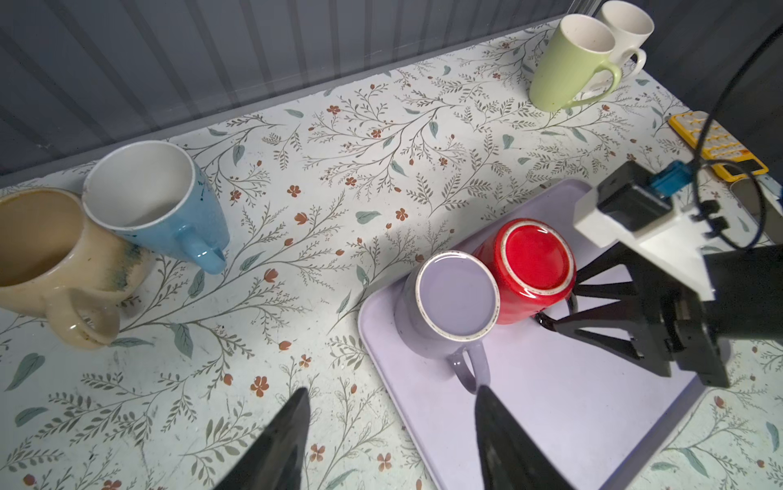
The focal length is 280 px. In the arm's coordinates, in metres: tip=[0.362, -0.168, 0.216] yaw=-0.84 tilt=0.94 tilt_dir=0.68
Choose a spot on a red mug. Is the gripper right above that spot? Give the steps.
Red mug: pixel (526, 256)
Spot straight below the gripper: (374, 398)
Error right in the image ≈ 0.137 m
Error up in the image ≈ 0.109 m
Image right, in the arm's axes = (cos(yaw), sin(yaw)) = (cos(-0.84), sin(-0.84)) = (0.667, -0.745)
Image up, in the arm's axes = (-sin(yaw), cos(yaw)) = (0.745, 0.667)
Move = error right * image right + error up * image up = 0.137 * (0.667, -0.745) + 0.109 * (0.745, 0.667) = (0.173, -0.029) m
New position = tip + move = (0.362, -0.168) + (0.173, -0.029) = (0.535, -0.197) m
Length of the move = sqrt(0.173^2 + (-0.029)^2) = 0.175 m
Lined up (within 0.02 m)? 0.175 >= 0.02, so no
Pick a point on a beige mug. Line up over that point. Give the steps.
Beige mug: pixel (71, 269)
Spot straight below the gripper: (374, 398)
Error right in the image ≈ -0.239 m
Error up in the image ≈ 0.087 m
Image right, in the arm's axes = (cos(yaw), sin(yaw)) = (cos(-0.84), sin(-0.84)) = (0.667, -0.745)
Image up, in the arm's axes = (-sin(yaw), cos(yaw)) = (0.745, 0.667)
Move = error right * image right + error up * image up = -0.239 * (0.667, -0.745) + 0.087 * (0.745, 0.667) = (-0.095, 0.236) m
New position = tip + move = (0.362, -0.168) + (-0.095, 0.236) = (0.267, 0.068) m
Length of the move = sqrt((-0.095)^2 + 0.236^2) = 0.254 m
Lined up before moving (within 0.02 m)? 0.254 >= 0.02, so no
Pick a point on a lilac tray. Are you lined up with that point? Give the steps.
Lilac tray: pixel (599, 412)
Spot straight below the gripper: (374, 398)
Error right in the image ≈ 0.237 m
Error up in the image ≈ -0.015 m
Image right, in the arm's axes = (cos(yaw), sin(yaw)) = (cos(-0.84), sin(-0.84)) = (0.667, -0.745)
Image up, in the arm's axes = (-sin(yaw), cos(yaw)) = (0.745, 0.667)
Move = error right * image right + error up * image up = 0.237 * (0.667, -0.745) + (-0.015) * (0.745, 0.667) = (0.147, -0.187) m
New position = tip + move = (0.362, -0.168) + (0.147, -0.187) = (0.509, -0.355) m
Length of the move = sqrt(0.147^2 + (-0.187)^2) = 0.238 m
Lined up (within 0.02 m)? 0.238 >= 0.02, so no
